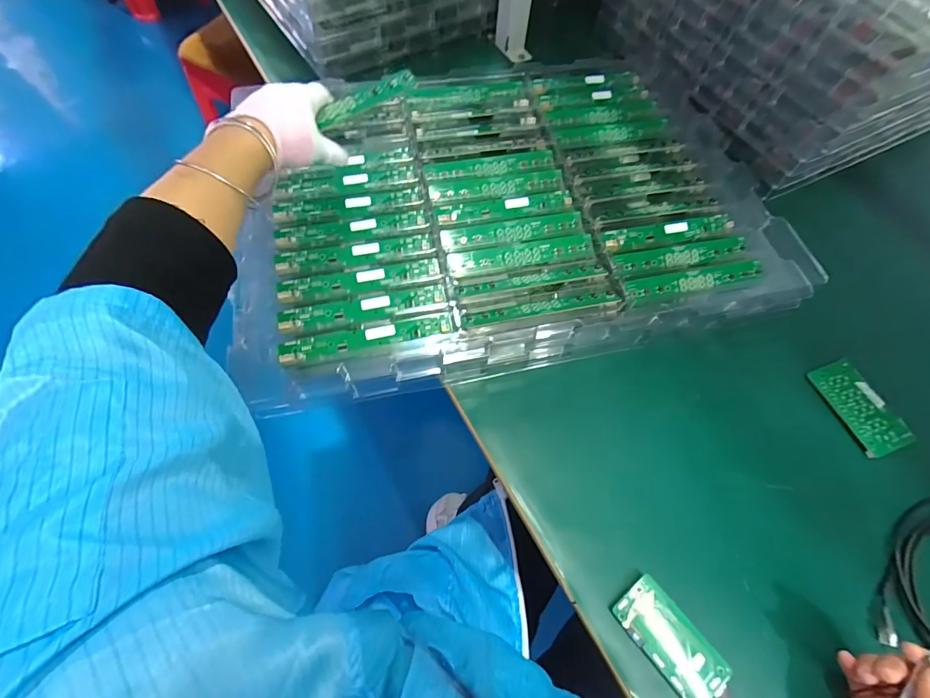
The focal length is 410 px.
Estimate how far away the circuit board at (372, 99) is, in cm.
43.0
